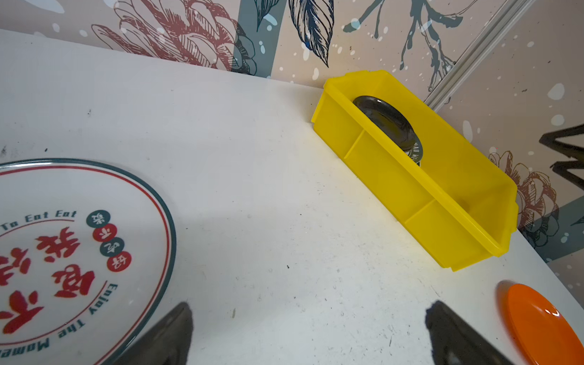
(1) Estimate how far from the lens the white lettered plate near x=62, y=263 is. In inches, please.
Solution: About 8.8in.
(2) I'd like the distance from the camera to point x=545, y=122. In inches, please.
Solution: About 20.6in.
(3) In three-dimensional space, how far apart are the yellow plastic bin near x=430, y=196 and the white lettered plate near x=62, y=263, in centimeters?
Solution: About 42.7cm.
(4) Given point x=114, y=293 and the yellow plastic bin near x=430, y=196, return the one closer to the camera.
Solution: Point x=114, y=293.
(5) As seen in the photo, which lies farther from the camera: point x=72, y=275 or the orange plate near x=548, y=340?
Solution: The orange plate near x=548, y=340.
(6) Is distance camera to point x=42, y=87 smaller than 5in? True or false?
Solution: False.
